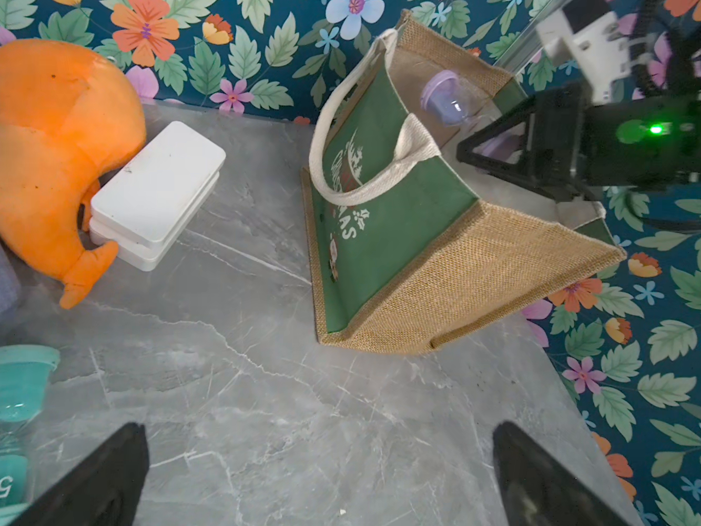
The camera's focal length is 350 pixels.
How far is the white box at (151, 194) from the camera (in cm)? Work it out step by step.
Physical span: about 13.6 cm
Edges: (117, 241), (197, 132)
Apparent span = sqrt((197 - 117)^2 + (241 - 132)^2) = 135 px
Distance from the camera = focal length * physical span / apparent span = 350 * 13.6 / 135 = 35.3 cm
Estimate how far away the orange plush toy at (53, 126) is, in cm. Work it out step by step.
Physical span: about 17.9 cm
Edges: (21, 258), (73, 44)
Apparent span = sqrt((73 - 21)^2 + (258 - 44)^2) = 220 px
Distance from the camera = focal length * physical span / apparent span = 350 * 17.9 / 220 = 28.5 cm
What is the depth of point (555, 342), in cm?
65.8
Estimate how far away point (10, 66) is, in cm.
28.9
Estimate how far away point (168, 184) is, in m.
0.339
